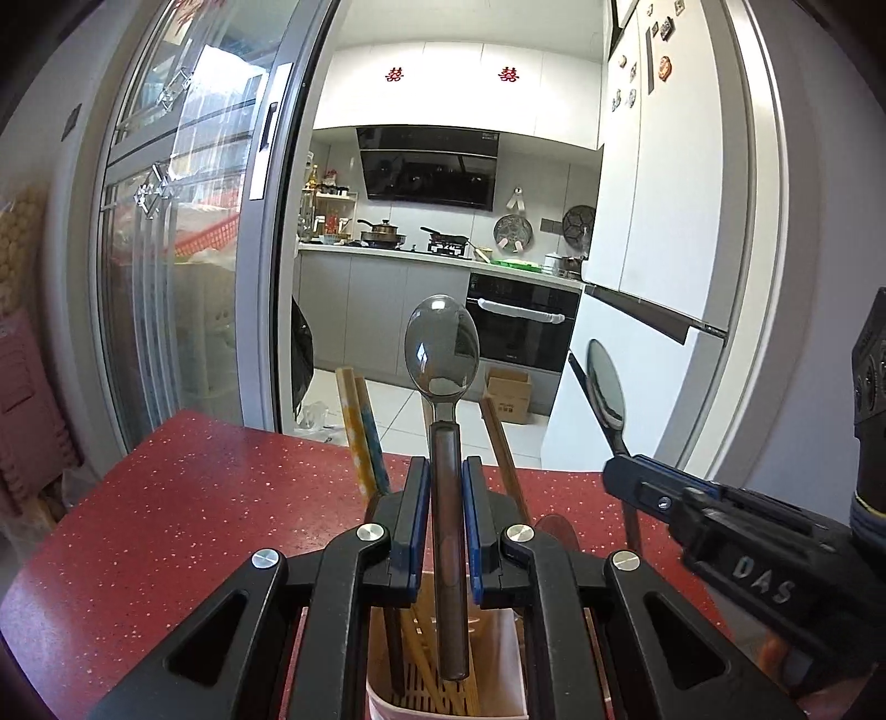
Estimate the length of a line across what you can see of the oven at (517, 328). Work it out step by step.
Actual span ~ 45.1 cm
Edges: (511, 363), (526, 281)
Span in pixels = sqrt((526 - 511)**2 + (363 - 281)**2) = 83 px
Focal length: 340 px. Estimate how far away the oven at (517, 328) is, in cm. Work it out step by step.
Distance from the camera = focal length * actual span / span in pixels = 340 * 45.1 / 83 = 184.7 cm
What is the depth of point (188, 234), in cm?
45.5
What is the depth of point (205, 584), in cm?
20.7
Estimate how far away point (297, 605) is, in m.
0.064
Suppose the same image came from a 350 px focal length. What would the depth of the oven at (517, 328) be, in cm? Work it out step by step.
Distance from the camera = focal length * actual span / span in pixels = 350 * 45.1 / 83 = 190.2 cm
